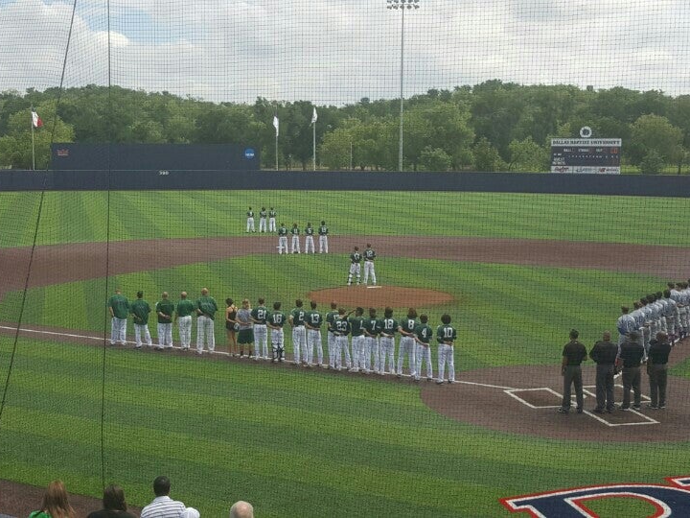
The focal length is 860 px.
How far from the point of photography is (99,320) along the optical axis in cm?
2090

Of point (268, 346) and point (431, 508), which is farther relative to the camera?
point (268, 346)

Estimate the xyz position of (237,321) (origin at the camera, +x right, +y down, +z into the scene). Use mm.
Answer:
(-2134, 1244, 17147)

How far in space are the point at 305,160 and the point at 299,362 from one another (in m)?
35.5

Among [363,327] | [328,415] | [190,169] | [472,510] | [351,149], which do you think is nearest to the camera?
[472,510]

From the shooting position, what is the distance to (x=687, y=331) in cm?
1857

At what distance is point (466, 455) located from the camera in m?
11.4

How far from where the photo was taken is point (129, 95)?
36.2m

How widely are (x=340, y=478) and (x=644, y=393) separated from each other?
22.0 feet

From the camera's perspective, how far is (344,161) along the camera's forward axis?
46.6m

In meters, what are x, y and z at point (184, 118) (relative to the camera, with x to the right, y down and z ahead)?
(-7.73, -6.76, 41.77)

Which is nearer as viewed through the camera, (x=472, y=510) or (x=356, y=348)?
(x=472, y=510)

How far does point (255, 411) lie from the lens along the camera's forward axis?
13.2 m

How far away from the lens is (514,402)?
13.9 metres

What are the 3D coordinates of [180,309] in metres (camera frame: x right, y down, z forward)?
(-3.27, 1.00, 17.27)

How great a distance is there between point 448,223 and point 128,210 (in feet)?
56.1

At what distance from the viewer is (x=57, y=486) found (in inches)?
233

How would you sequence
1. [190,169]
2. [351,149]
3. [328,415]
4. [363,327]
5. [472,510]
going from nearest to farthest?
1. [472,510]
2. [328,415]
3. [363,327]
4. [351,149]
5. [190,169]

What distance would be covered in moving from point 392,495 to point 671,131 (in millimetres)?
29062

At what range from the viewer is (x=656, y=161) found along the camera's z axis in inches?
1660

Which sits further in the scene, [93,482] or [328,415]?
[328,415]

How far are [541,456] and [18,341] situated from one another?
1179 cm

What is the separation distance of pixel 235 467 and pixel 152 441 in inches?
64.5
